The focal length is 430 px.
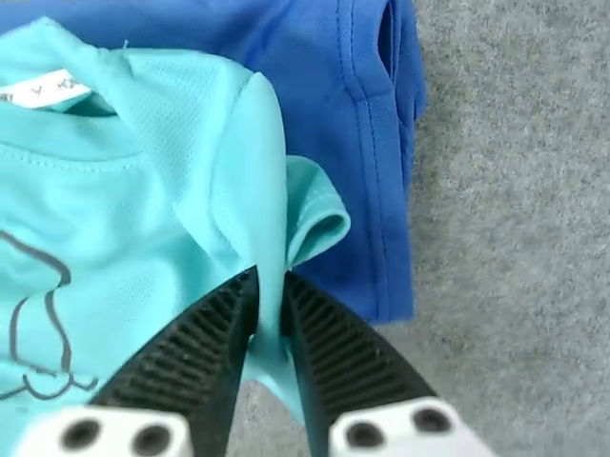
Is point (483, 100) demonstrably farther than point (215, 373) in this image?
Yes

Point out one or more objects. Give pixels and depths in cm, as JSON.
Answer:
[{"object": "blue shirt", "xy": [335, 115], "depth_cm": 17.9}]

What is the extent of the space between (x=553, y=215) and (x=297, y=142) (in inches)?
5.94

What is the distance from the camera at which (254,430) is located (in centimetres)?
25.2

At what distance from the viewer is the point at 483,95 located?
0.725 feet

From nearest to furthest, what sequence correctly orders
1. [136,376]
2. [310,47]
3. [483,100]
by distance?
[136,376]
[310,47]
[483,100]

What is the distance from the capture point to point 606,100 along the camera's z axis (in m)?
0.22

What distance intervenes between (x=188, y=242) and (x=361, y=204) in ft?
0.24

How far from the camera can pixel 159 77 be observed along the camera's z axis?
0.15m

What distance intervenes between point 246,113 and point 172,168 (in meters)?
0.03

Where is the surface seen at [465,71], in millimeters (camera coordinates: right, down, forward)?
(83, -76, 218)

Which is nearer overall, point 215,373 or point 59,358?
point 215,373

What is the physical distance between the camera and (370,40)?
14.8cm

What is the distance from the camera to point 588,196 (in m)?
0.23

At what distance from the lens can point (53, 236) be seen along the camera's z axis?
0.18 meters

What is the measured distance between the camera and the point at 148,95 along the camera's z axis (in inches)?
5.70

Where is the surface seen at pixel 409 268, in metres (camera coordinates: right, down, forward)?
(0.048, 0.020, 0.189)

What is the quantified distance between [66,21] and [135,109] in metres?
0.07
